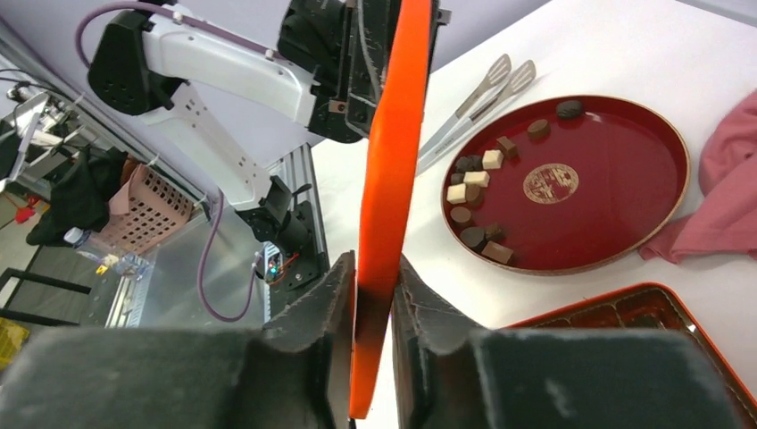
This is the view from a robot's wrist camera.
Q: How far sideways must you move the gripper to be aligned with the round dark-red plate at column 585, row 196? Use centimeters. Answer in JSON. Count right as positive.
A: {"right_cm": 26.9}
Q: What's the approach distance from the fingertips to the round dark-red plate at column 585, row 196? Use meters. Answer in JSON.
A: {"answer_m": 0.249}
